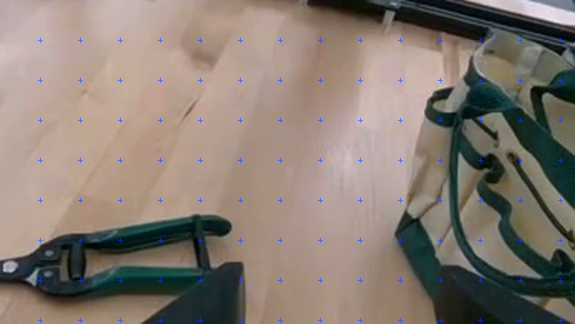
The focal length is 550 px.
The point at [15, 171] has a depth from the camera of thirty-eight centimetres.
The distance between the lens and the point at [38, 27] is fifty-two centimetres.
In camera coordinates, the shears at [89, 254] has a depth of thirty-three centimetres.
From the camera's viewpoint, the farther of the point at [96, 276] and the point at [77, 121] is the point at [77, 121].
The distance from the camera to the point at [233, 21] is sixty-one centimetres.
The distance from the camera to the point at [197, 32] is fifty-seven centimetres.
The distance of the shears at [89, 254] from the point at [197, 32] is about thirty centimetres.
